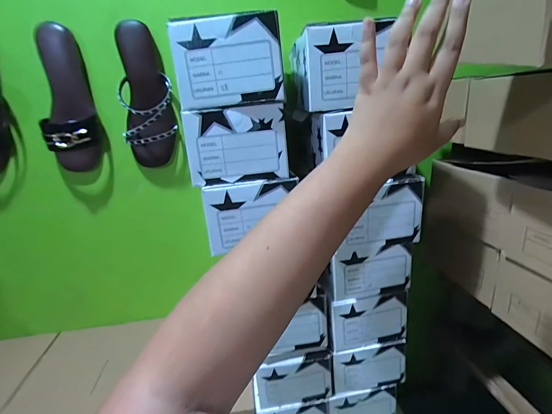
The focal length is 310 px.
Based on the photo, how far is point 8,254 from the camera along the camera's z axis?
0.678 metres

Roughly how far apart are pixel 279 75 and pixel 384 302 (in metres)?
0.359

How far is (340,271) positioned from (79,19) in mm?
635

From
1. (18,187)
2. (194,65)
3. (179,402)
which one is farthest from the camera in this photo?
(18,187)

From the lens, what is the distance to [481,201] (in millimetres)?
491

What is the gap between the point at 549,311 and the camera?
40.9cm

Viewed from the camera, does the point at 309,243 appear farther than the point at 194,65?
No

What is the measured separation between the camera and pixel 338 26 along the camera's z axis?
34.3 cm

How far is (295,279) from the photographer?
218 mm

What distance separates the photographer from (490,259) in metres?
0.502

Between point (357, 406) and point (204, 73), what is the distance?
0.569 metres

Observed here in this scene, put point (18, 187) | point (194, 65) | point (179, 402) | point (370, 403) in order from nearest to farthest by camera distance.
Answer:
point (179, 402)
point (194, 65)
point (370, 403)
point (18, 187)

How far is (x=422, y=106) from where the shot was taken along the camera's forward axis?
0.241 meters

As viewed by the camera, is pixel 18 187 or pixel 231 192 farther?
pixel 18 187

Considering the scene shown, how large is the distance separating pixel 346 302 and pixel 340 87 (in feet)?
0.987

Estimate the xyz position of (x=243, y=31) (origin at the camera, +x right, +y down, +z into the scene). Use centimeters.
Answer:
(-3.5, -18.8, 33.1)

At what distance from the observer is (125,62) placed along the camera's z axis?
0.533 metres

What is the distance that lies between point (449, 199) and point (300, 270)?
0.459m

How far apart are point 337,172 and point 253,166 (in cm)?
16.3

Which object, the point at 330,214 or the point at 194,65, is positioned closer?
the point at 330,214

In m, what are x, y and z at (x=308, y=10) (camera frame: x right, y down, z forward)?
(0.062, -0.375, 0.590)

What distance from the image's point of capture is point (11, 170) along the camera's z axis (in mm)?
584

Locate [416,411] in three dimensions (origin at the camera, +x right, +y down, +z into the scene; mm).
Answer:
(432, 630, 955)
